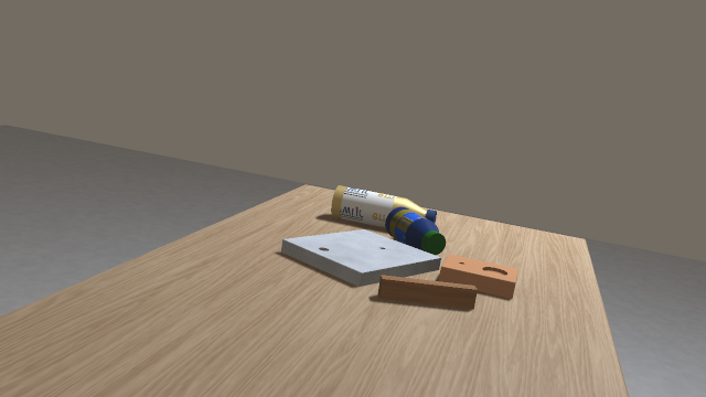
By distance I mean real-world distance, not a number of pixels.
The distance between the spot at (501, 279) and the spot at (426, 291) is 11.4 cm.
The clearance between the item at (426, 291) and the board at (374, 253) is 2.6 cm.
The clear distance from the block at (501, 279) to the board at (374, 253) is 0.8 cm.
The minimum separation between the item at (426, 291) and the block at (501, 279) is 5.6 cm.
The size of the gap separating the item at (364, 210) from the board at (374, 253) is 7.9 cm.
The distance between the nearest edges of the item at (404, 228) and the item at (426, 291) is 15.0 cm.
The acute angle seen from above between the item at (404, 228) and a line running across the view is 67°.
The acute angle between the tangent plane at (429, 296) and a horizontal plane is 90°.
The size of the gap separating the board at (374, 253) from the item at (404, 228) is 1.0 cm.
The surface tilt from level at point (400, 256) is 0°.
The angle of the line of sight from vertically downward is 79°.
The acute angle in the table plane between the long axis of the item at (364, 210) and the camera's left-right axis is 15°.
